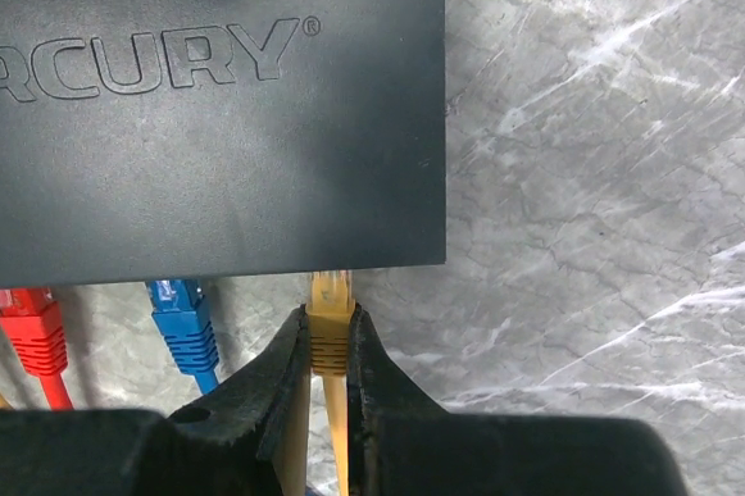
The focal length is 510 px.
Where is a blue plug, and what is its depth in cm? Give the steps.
Location: (182, 319)
Opposite edges: (164, 340), (212, 329)
Apparent size = sqrt((212 - 164)^2 + (340 - 329)^2) = 49 px
True size ≈ 1.4 cm
Depth = focal length * true size / apparent size = 510 * 1.4 / 49 = 14.6 cm
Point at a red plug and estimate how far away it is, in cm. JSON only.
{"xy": [35, 332], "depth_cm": 14.5}
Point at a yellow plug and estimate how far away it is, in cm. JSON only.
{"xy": [331, 326], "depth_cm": 13.0}
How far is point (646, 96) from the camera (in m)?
0.125
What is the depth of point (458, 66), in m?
0.124
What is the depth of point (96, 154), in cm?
11.2
